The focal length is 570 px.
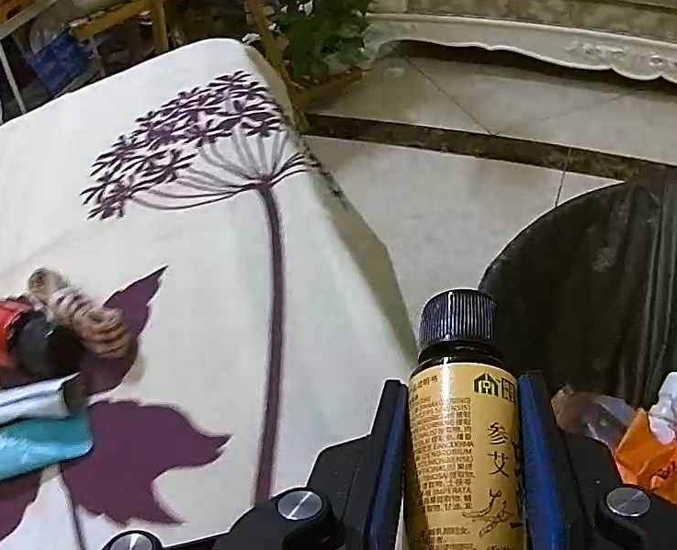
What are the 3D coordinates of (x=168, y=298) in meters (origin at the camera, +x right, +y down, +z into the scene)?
(-0.062, 0.009, 0.198)

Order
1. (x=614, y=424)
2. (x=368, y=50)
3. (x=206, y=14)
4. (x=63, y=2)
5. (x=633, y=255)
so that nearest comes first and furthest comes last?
(x=614, y=424), (x=633, y=255), (x=63, y=2), (x=206, y=14), (x=368, y=50)

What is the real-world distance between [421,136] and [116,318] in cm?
124.0

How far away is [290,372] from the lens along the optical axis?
6.53 inches

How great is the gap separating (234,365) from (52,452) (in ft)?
0.225

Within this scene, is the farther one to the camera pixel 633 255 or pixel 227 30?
pixel 227 30

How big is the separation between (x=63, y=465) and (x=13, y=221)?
0.519ft

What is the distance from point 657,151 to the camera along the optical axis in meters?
1.154

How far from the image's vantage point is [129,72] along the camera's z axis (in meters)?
0.364

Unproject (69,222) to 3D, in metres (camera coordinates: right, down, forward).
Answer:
(-0.130, -0.023, 0.248)

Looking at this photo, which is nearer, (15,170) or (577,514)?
(577,514)

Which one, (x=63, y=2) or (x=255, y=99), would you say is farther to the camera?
(x=63, y=2)

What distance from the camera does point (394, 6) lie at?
1449 mm

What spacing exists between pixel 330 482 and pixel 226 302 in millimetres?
110

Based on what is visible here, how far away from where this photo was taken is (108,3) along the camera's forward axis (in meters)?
1.024

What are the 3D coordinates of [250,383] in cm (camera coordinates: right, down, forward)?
(-2.7, 3.2, 16.6)

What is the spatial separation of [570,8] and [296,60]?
71.4 centimetres

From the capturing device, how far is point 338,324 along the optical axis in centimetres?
17.4

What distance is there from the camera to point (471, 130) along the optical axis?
4.344 feet

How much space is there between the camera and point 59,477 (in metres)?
0.155

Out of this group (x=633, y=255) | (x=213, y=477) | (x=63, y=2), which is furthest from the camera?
(x=63, y=2)

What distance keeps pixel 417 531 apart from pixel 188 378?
100mm

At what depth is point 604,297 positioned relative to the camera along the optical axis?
308mm
